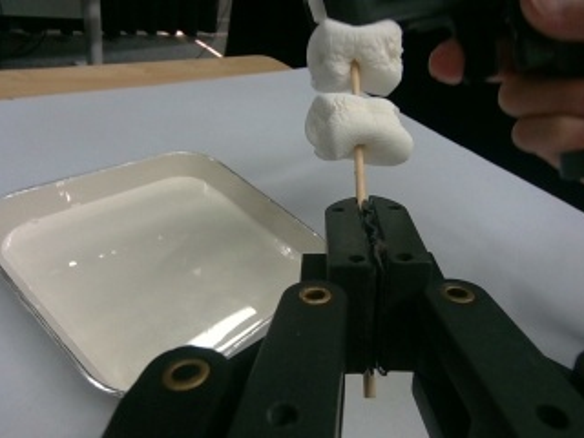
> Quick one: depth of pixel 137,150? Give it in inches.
About 12.7in
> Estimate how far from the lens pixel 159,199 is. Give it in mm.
About 281mm
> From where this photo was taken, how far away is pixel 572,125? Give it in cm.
About 15.2cm
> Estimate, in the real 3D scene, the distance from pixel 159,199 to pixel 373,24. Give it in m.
About 0.199m
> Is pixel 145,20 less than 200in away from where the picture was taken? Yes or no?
Yes
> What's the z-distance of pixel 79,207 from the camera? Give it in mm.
About 257mm
